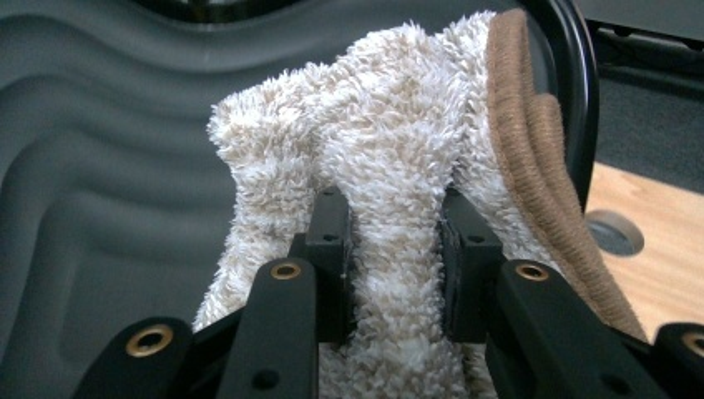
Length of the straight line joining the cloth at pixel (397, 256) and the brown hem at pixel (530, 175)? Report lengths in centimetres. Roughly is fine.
4 centimeters.
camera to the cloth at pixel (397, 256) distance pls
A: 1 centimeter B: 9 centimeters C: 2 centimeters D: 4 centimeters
B
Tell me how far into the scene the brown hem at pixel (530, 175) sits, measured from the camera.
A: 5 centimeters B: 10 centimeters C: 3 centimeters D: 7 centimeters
B
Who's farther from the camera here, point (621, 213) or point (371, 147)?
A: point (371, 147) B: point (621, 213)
B
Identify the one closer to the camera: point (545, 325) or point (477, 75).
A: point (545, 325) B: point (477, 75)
A
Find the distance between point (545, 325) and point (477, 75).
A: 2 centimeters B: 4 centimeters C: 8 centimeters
C
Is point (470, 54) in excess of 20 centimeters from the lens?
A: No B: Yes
A
